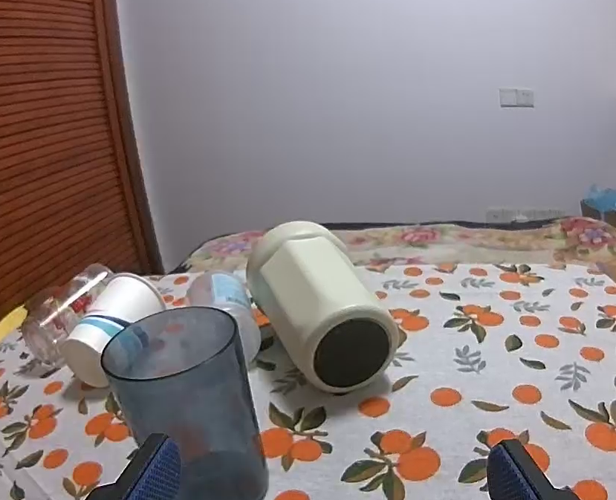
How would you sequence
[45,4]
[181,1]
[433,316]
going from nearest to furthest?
[433,316], [45,4], [181,1]

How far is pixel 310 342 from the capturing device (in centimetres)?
27.7

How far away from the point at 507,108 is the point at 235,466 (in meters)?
2.210

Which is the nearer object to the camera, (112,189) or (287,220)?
(112,189)

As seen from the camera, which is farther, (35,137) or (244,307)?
(35,137)

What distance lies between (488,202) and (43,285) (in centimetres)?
198.4

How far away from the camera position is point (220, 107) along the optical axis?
90.30 inches

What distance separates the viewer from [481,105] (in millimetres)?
2028

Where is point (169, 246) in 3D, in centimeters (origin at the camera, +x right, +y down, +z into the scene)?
(-82.3, -3.7, 263.4)

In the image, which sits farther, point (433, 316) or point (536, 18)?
point (536, 18)

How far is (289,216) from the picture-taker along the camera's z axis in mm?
2425

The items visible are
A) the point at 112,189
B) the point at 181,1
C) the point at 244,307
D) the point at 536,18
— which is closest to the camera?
the point at 244,307

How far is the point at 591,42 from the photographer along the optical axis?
177.5 cm

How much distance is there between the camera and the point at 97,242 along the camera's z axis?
1227mm

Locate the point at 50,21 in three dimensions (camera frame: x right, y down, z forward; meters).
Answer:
(-0.705, -0.653, 1.001)

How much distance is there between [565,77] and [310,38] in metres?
1.252

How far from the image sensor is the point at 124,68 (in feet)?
7.557

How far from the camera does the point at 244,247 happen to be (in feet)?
4.845

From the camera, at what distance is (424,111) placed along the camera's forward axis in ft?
6.901

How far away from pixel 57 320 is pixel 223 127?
2.083 meters

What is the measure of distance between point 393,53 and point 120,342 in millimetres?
2140

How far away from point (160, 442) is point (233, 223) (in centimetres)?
244.0

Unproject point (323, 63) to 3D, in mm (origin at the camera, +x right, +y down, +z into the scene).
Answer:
(66, -920, 2116)
